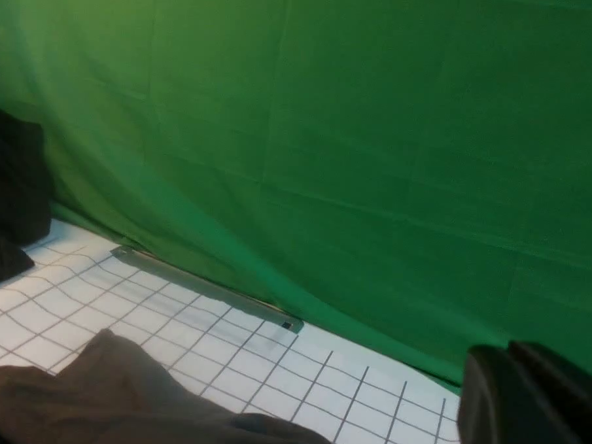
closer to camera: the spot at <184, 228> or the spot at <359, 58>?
The spot at <359, 58>.
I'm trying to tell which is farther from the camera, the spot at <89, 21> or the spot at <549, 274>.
The spot at <89, 21>.
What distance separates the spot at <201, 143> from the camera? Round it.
0.78 m.
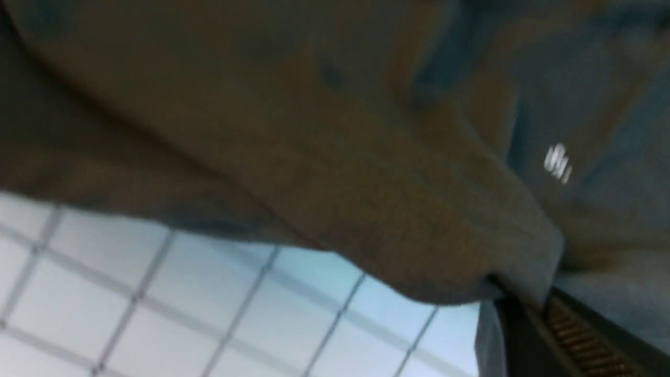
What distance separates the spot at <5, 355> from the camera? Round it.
0.20 m.
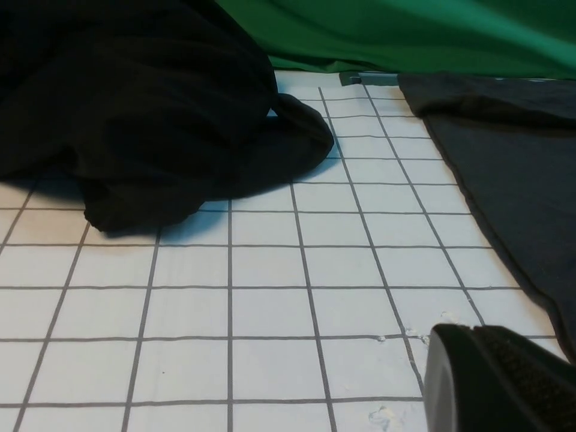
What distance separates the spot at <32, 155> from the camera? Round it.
0.33 m.
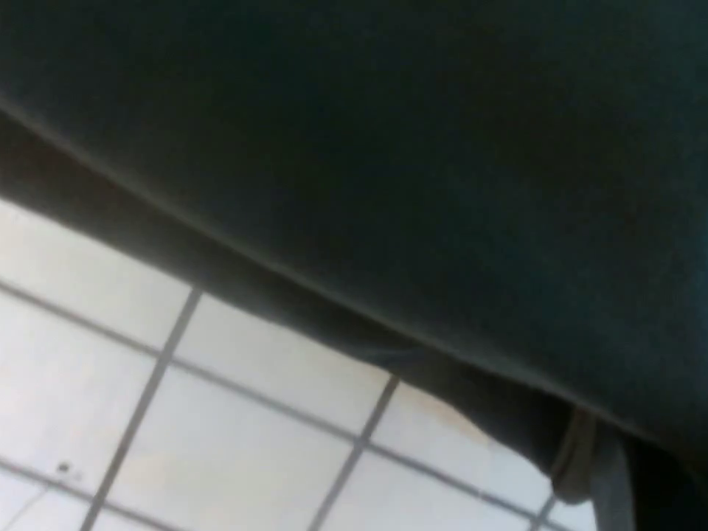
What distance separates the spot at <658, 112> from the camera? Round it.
0.11 m.
